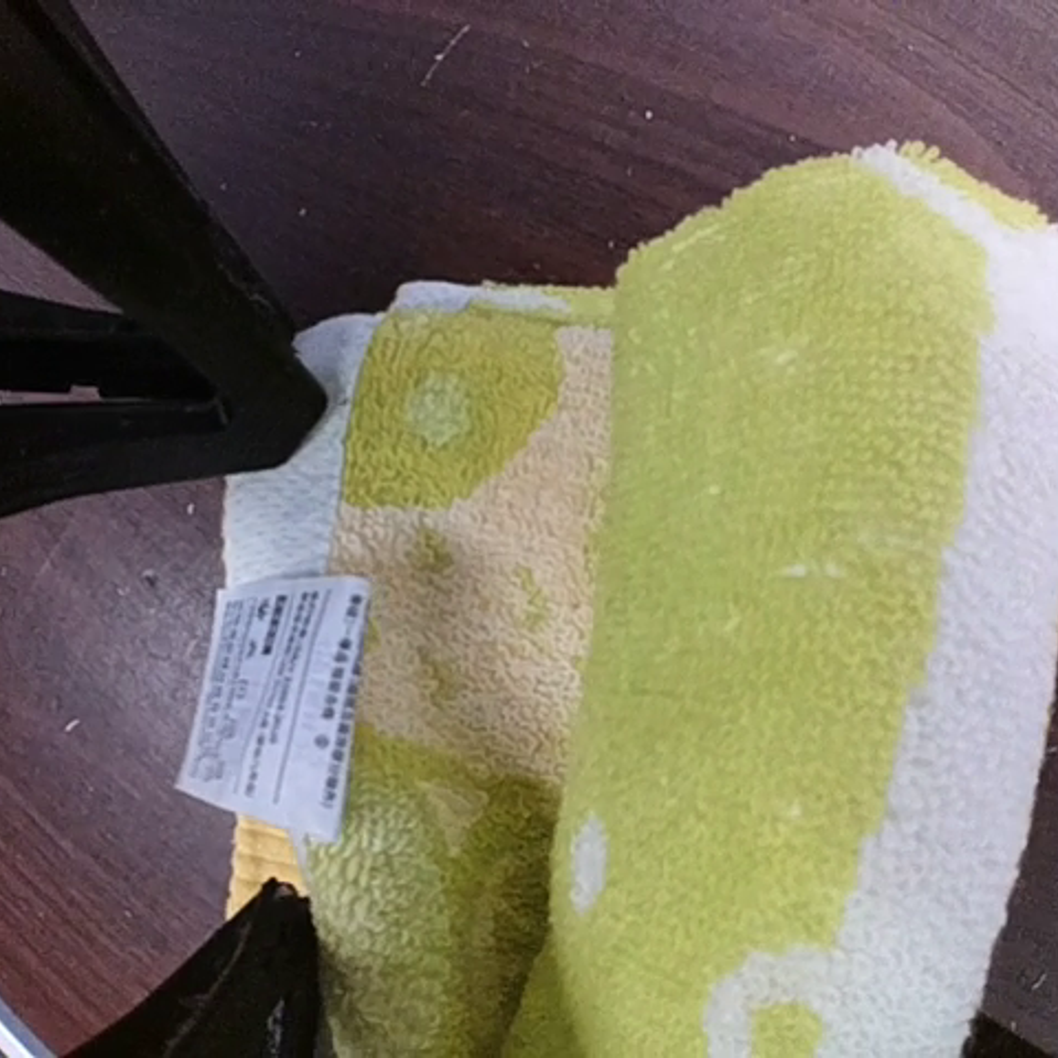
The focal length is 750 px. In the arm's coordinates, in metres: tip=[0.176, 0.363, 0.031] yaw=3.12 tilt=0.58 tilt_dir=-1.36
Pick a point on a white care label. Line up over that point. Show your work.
White care label: at (274, 706)
Going straight down, the gripper lands at: (545, 924)
Error right in the image ≈ -0.035 m
Error up in the image ≈ 0.031 m
Image right, in the arm's axes = (cos(yaw), sin(yaw)) = (cos(3.12), sin(3.12)) = (-1.000, 0.022)
Image up, in the arm's axes = (-sin(yaw), cos(yaw)) = (-0.022, -1.000)
Move = error right × image right + error up × image up = -0.035 × (-1.000, 0.022) + 0.031 × (-0.022, -1.000) = (0.034, -0.032) m
Goal = tip + move = (0.176, 0.363) + (0.034, -0.032) = (0.210, 0.331) m
Distance to move = √(0.034² + (-0.032)²) = 0.047 m
Already lined up (within 0.02 m)? 0.047 ≥ 0.02, so no
